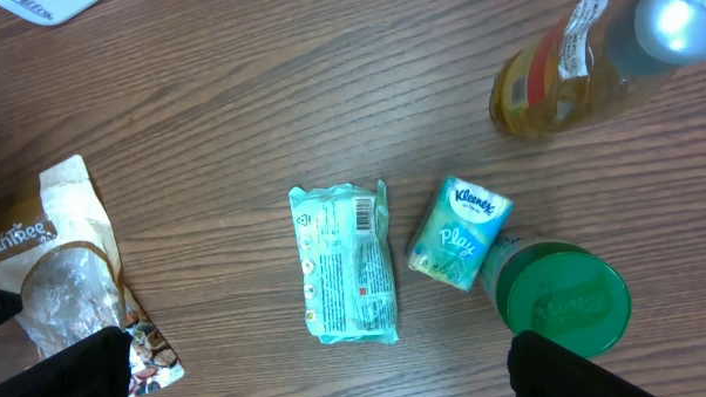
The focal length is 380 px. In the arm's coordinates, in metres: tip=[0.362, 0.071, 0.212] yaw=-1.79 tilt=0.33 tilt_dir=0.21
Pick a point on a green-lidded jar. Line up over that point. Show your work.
Green-lidded jar: pixel (557, 292)
Going straight down, the gripper lands at: (366, 222)
Offset right in the image: about 0.112 m
Offset up in the image: about -0.026 m
Image right, in the arm's axes = (cos(yaw), sin(yaw)) = (cos(-1.79), sin(-1.79)) = (-0.217, -0.976)
Image up, in the arm's axes = (-sin(yaw), cos(yaw)) = (0.976, -0.217)
Move = offset right * image right + offset up * image up = 0.112 * (-0.217, -0.976) + (-0.026) * (0.976, -0.217) = (-0.050, -0.104) m
Target = tip + move = (0.362, 0.071) + (-0.050, -0.104) = (0.312, -0.033) m
Distance to move = sqrt((-0.050)^2 + (-0.104)^2) = 0.115 m
Already lined up (within 0.02 m)? 0.115 >= 0.02, so no
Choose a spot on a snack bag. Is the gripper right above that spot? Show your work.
Snack bag: pixel (35, 241)
Going straight down, the gripper lands at: (366, 222)
Offset right in the image: about -0.320 m
Offset up in the image: about -0.033 m
Image right, in the arm's axes = (cos(yaw), sin(yaw)) = (cos(-1.79), sin(-1.79)) = (-0.217, -0.976)
Image up, in the arm's axes = (-sin(yaw), cos(yaw)) = (0.976, -0.217)
Move = offset right * image right + offset up * image up = -0.320 * (-0.217, -0.976) + (-0.033) * (0.976, -0.217) = (0.037, 0.319) m
Target = tip + move = (0.362, 0.071) + (0.037, 0.319) = (0.399, 0.390) m
Distance to move = sqrt(0.037^2 + 0.319^2) = 0.321 m
Lined up (within 0.02 m)? 0.321 >= 0.02, so no
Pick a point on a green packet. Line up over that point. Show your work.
Green packet: pixel (340, 212)
Going straight down, the gripper lands at: (366, 222)
Offset right in the image: about -0.020 m
Offset up in the image: about 0.007 m
Image right, in the arm's axes = (cos(yaw), sin(yaw)) = (cos(-1.79), sin(-1.79)) = (-0.217, -0.976)
Image up, in the arm's axes = (-sin(yaw), cos(yaw)) = (0.976, -0.217)
Move = offset right * image right + offset up * image up = -0.020 * (-0.217, -0.976) + 0.007 * (0.976, -0.217) = (0.011, 0.018) m
Target = tip + move = (0.362, 0.071) + (0.011, 0.018) = (0.373, 0.089) m
Distance to move = sqrt(0.011^2 + 0.018^2) = 0.021 m
Already lined up (within 0.02 m)? 0.021 >= 0.02, so no
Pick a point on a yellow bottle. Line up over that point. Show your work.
Yellow bottle: pixel (604, 59)
Going straight down, the gripper lands at: (366, 222)
Offset right in the image: about 0.098 m
Offset up in the image: about 0.087 m
Image right, in the arm's axes = (cos(yaw), sin(yaw)) = (cos(-1.79), sin(-1.79)) = (-0.217, -0.976)
Image up, in the arm's axes = (-sin(yaw), cos(yaw)) = (0.976, -0.217)
Move = offset right * image right + offset up * image up = 0.098 * (-0.217, -0.976) + 0.087 * (0.976, -0.217) = (0.064, -0.115) m
Target = tip + move = (0.362, 0.071) + (0.064, -0.115) = (0.426, -0.044) m
Distance to move = sqrt(0.064^2 + (-0.115)^2) = 0.132 m
Already lined up (within 0.02 m)? 0.132 >= 0.02, so no
